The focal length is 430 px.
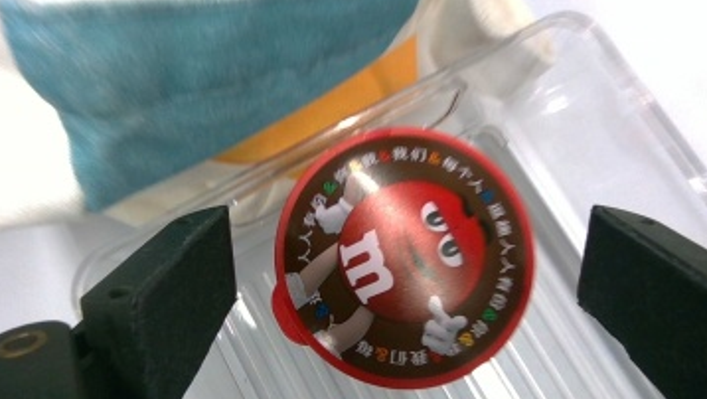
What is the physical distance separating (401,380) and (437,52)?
9.2 cm

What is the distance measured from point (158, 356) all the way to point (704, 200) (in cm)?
22.4

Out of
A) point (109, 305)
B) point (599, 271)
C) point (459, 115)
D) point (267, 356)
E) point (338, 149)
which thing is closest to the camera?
point (109, 305)

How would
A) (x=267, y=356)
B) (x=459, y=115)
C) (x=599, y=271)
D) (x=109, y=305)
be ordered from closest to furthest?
(x=109, y=305), (x=599, y=271), (x=267, y=356), (x=459, y=115)

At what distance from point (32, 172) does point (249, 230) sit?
0.085 m

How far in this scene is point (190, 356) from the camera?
8.0 cm

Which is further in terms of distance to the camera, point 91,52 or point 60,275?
point 60,275

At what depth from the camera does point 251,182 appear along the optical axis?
15.9cm

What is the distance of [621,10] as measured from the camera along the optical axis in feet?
0.678

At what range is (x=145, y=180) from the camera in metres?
0.109

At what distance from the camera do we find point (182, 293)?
7.7cm

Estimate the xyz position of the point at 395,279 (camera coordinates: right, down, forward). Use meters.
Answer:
(0.010, 0.019, 0.100)

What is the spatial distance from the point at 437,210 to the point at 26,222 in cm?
10.5

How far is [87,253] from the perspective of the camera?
0.597 ft

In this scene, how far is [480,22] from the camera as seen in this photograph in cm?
11.1

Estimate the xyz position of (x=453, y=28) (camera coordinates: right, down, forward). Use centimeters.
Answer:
(2.8, -4.7, 11.8)

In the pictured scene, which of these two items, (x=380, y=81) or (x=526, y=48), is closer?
(x=526, y=48)

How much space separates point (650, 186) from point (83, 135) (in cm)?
21.4

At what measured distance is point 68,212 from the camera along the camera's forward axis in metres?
0.109

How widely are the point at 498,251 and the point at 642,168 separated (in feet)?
0.435

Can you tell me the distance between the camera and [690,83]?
19.8 centimetres

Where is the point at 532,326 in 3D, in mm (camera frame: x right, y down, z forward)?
(74, 53, 174)

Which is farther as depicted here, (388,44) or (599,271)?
(388,44)
